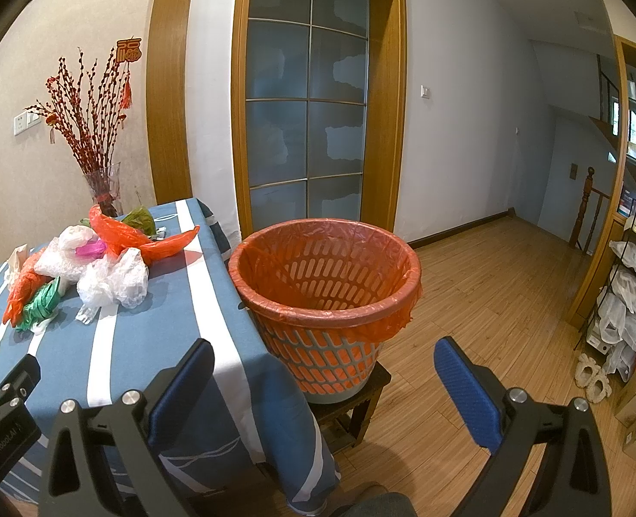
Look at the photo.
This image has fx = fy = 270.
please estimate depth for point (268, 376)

Around 220 mm.

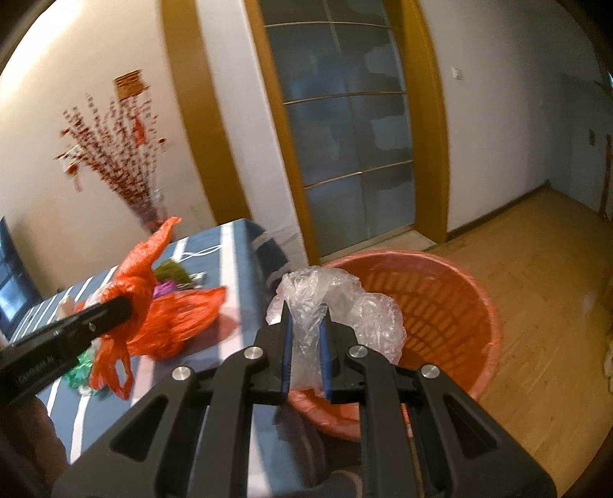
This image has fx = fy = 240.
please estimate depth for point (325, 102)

Around 1149 mm.

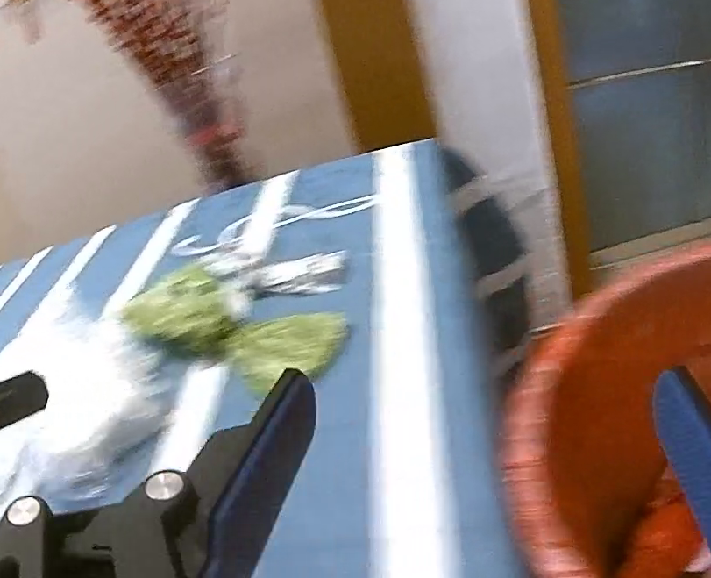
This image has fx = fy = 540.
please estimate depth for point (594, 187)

Around 1330 mm.

